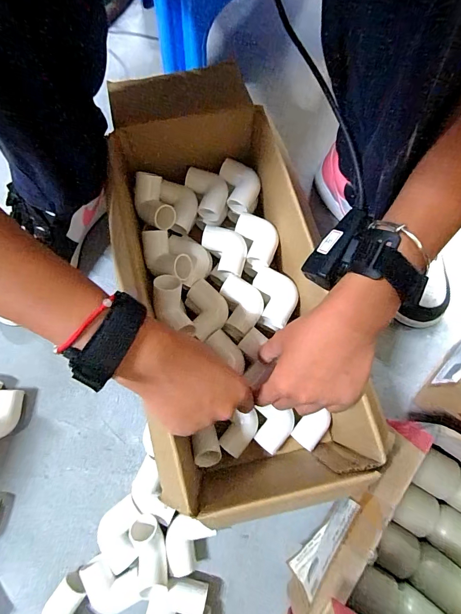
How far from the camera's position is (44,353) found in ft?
1.436

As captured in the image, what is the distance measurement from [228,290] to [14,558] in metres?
0.379

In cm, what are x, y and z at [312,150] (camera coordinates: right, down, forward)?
(12.5, -23.9, 53.2)

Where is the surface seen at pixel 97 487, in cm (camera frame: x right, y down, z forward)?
(-15.3, 20.8, 40.3)

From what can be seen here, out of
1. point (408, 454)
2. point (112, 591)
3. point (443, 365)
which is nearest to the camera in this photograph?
point (408, 454)

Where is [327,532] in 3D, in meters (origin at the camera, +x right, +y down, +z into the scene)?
(0.099, 0.231, 0.358)

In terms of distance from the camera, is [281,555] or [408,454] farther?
[281,555]

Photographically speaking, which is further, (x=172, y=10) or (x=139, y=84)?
(x=172, y=10)

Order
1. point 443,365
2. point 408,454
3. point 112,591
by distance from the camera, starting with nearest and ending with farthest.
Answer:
point 408,454
point 112,591
point 443,365

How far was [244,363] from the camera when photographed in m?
0.384

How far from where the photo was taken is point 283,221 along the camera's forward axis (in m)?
0.393

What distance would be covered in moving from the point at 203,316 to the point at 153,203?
0.492 feet

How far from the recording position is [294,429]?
0.401 meters

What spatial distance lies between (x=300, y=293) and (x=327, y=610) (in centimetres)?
27.8

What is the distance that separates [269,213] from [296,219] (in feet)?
0.280

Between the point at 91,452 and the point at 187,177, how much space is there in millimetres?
348

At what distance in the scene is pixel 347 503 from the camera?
0.353 metres

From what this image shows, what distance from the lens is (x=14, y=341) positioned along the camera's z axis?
1.451ft

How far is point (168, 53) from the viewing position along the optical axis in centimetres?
49.5

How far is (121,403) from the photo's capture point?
427 mm

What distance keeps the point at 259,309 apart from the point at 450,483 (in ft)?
0.847

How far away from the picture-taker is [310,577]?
0.331m

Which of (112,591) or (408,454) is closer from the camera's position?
(408,454)
